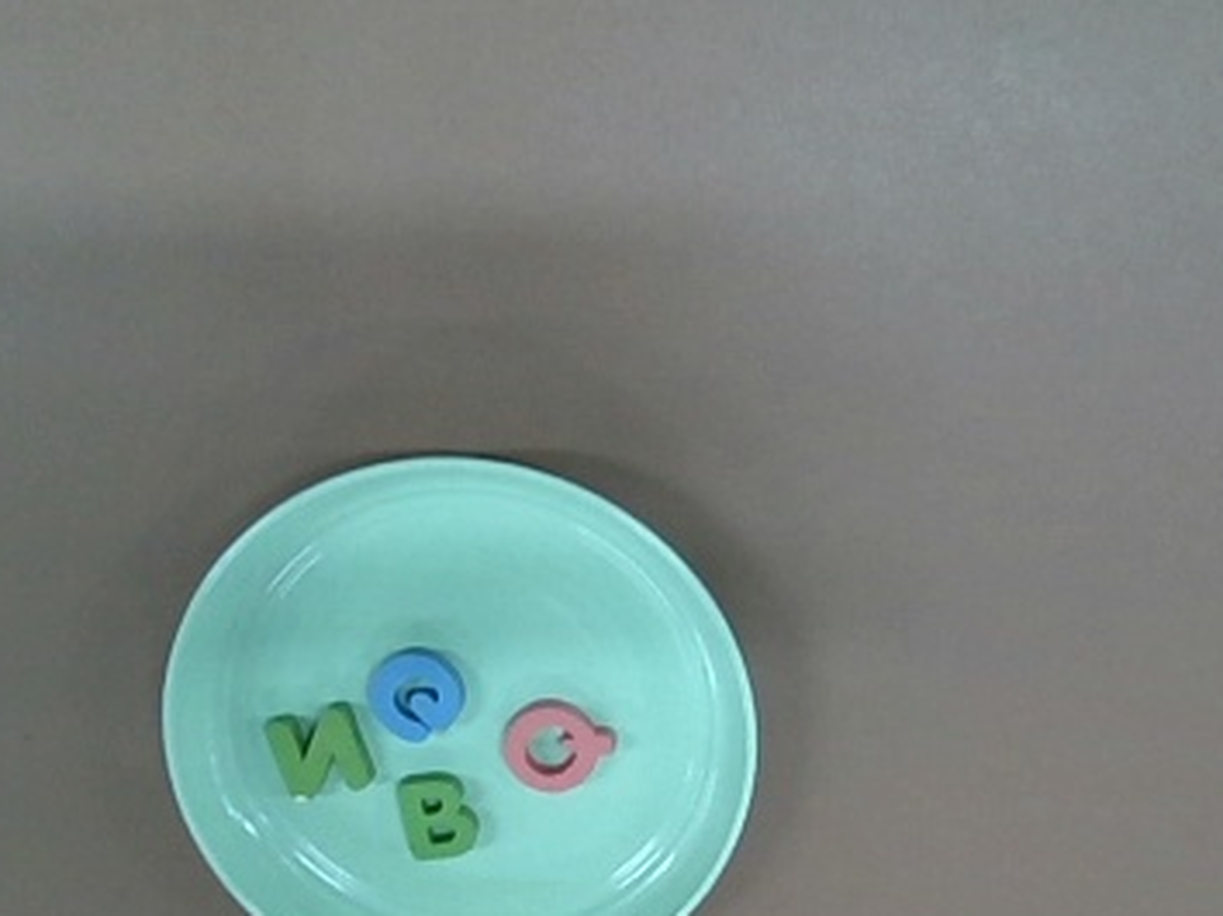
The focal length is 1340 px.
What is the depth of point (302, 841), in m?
0.479
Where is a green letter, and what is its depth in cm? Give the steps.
Pixel: (309, 751)
Edges: (279, 761), (363, 742)
Apparent span = √((363 - 279)² + (761 - 742)²) = 86 px
True span ≈ 3.1 cm
Depth = focal length × true span / apparent span = 1340 × 3.1 / 86 = 48.3 cm
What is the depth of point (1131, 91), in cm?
41.4
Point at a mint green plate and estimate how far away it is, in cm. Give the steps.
Pixel: (509, 568)
Edges: (178, 636), (742, 824)
Apparent span = √((742 - 178)² + (824 - 636)²) = 595 px
True span ≈ 19.7 cm
Depth = focal length × true span / apparent span = 1340 × 19.7 / 595 = 44.4 cm
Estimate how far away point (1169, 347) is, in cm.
43.9
